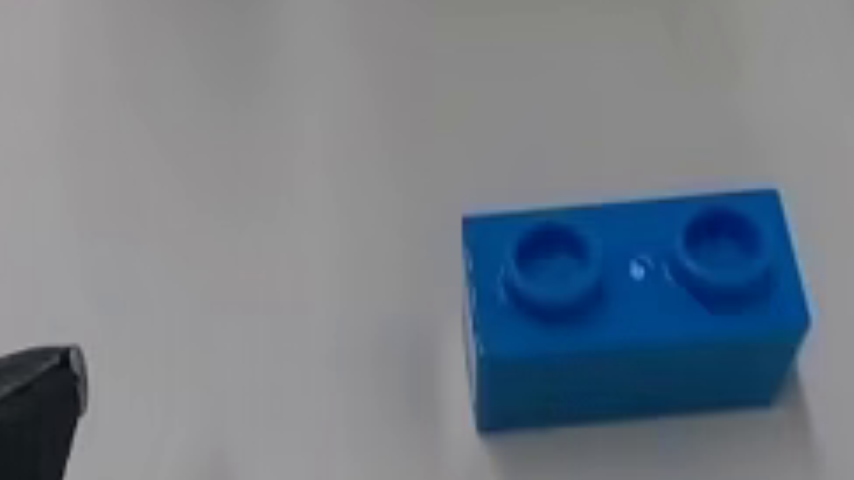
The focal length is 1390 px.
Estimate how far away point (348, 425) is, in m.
0.158
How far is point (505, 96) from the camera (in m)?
0.179
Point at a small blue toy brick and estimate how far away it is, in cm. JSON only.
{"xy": [631, 310], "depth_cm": 13.6}
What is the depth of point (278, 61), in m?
0.183
